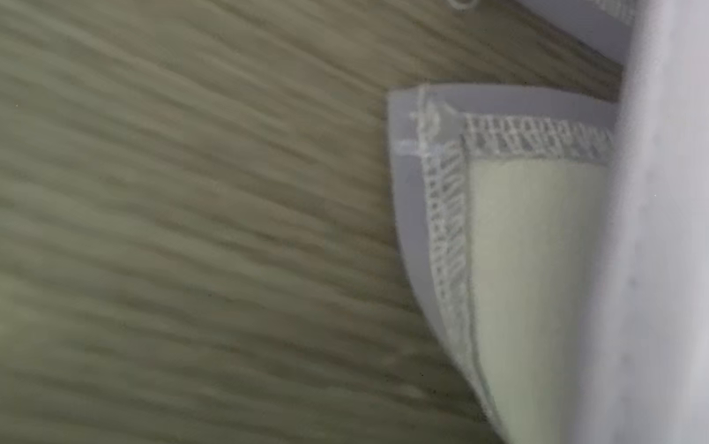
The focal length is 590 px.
distance between the point at (86, 274) and the point at (422, 332) (cm) = 4.4
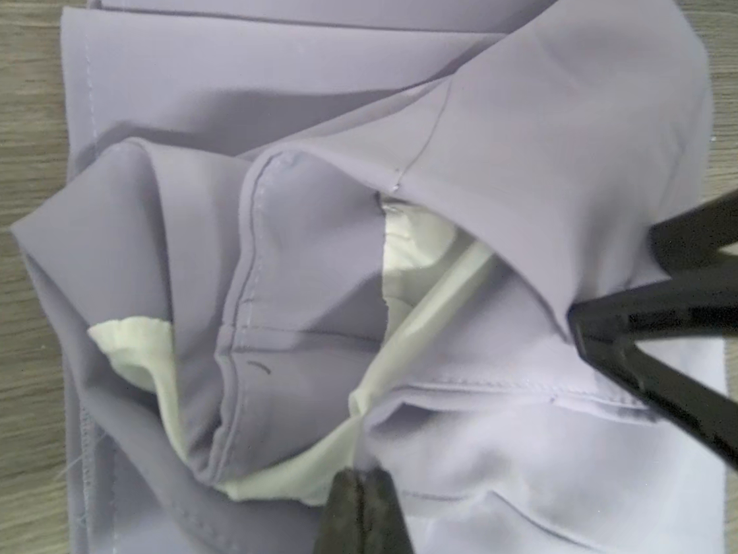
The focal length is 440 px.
distance between the point at (558, 354) and the point at (513, 76) (cm) = 9.9
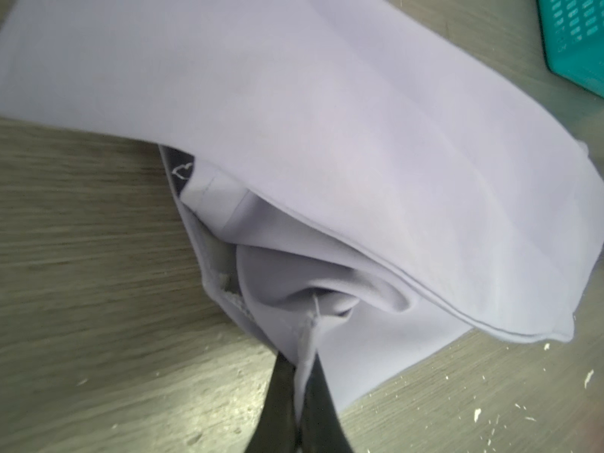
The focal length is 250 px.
distance between the point at (113, 234) and the point at (542, 58) (cm) = 52.6
